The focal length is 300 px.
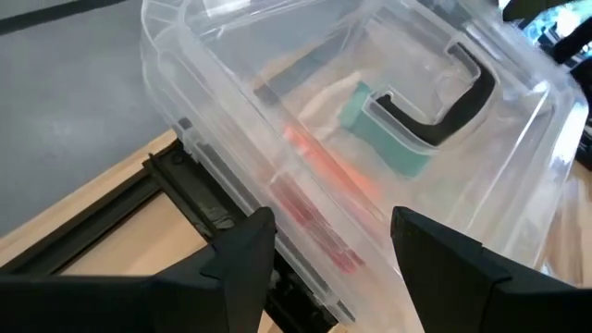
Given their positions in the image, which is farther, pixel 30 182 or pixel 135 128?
pixel 135 128

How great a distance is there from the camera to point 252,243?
0.076 m

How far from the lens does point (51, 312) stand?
0.036m

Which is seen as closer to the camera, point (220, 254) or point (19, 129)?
point (220, 254)

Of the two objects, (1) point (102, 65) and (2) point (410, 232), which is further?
(1) point (102, 65)

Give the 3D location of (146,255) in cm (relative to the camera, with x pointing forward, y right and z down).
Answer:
(22.1, -11.3, 6.4)

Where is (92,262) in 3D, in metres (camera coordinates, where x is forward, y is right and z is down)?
(0.207, -0.144, 0.065)

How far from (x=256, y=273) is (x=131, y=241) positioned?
185 mm

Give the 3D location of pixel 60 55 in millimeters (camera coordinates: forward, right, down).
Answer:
(1136, -915, -441)

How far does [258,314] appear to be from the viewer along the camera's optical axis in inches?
3.25

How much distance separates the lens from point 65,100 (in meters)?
1.051

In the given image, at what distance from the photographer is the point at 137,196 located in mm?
238

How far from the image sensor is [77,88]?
1.091 meters

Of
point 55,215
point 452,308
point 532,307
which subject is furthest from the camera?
point 55,215

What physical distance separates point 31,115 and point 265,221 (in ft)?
4.160

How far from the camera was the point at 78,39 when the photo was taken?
120.1cm

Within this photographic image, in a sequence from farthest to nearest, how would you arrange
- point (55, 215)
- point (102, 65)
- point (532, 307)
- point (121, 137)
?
1. point (102, 65)
2. point (121, 137)
3. point (55, 215)
4. point (532, 307)

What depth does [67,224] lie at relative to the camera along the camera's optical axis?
0.209 metres

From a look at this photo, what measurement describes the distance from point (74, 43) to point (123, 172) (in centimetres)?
131.1

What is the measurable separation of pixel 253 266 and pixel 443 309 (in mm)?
47

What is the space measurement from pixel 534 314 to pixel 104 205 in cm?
25.6

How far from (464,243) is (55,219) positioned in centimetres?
25.1

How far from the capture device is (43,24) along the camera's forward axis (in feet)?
3.870
